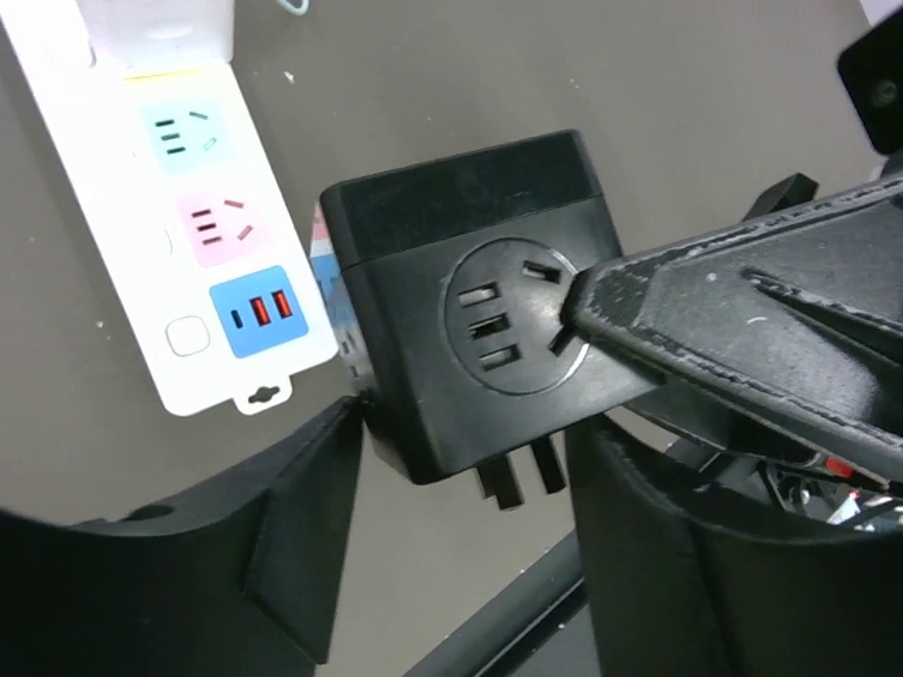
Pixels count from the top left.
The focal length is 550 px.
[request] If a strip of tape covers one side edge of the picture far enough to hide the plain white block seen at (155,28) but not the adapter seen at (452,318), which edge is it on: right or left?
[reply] left
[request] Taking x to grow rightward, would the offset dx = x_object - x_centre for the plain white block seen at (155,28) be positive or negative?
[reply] negative
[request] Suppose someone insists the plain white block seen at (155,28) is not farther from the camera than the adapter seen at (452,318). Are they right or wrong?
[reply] wrong
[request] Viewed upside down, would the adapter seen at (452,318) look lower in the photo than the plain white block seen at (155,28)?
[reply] no
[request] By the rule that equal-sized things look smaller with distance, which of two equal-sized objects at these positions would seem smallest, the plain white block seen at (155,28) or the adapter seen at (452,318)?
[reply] the plain white block
